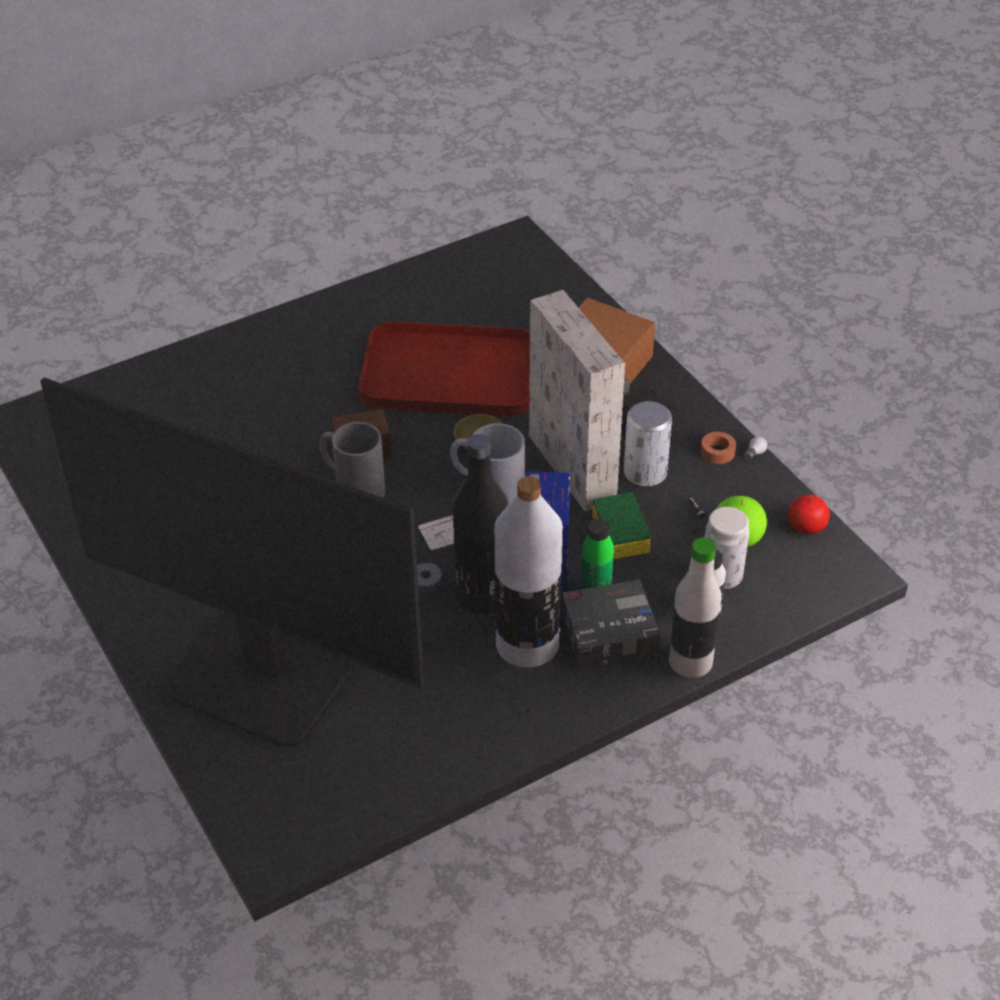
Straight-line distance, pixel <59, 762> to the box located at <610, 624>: 1.21 m.
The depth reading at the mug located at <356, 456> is 2.49 m.
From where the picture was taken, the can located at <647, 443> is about 2.52 m away.
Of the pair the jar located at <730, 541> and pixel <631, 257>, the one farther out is pixel <631, 257>.
